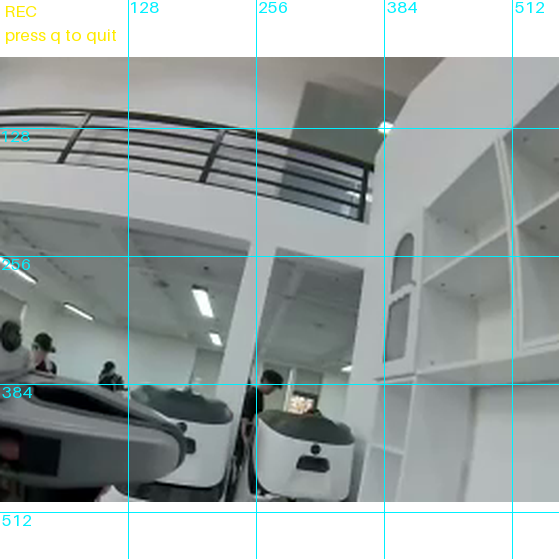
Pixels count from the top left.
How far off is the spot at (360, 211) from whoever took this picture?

Around 3.22 meters

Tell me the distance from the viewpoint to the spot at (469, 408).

Around 0.91 meters

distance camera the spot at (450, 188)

Around 1.05 meters

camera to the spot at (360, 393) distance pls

Around 1.98 meters

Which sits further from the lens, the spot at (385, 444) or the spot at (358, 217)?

The spot at (358, 217)

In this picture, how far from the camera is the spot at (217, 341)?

Around 5.56 meters

